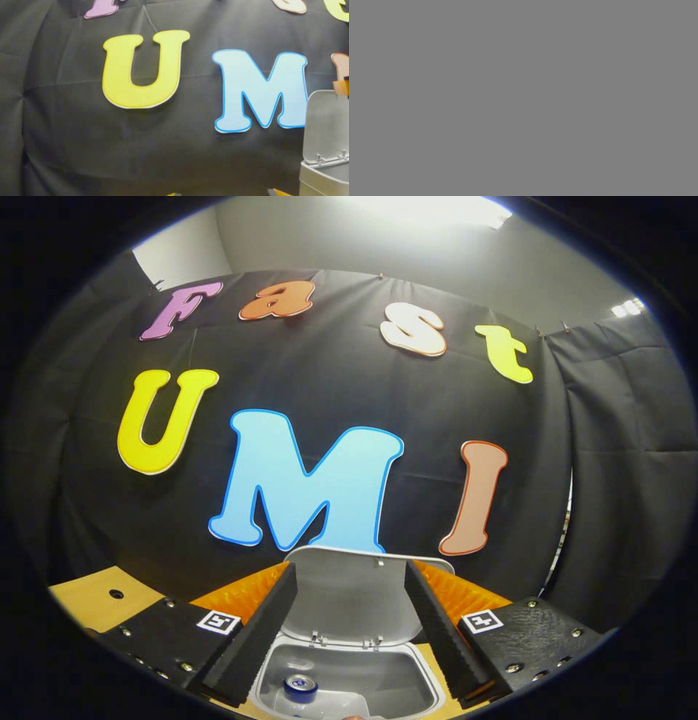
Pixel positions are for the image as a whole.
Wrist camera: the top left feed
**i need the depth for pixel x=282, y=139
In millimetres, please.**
Close to 621 mm.

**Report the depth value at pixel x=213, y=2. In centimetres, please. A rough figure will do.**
Estimated at 80 cm.

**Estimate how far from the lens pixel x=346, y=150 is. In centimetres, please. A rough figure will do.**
It's roughly 36 cm from the lens.

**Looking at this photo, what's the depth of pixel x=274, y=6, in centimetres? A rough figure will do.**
Close to 75 cm.

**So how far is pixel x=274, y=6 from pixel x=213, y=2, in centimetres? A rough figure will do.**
It's about 31 cm.

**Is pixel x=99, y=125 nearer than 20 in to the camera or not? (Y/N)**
N

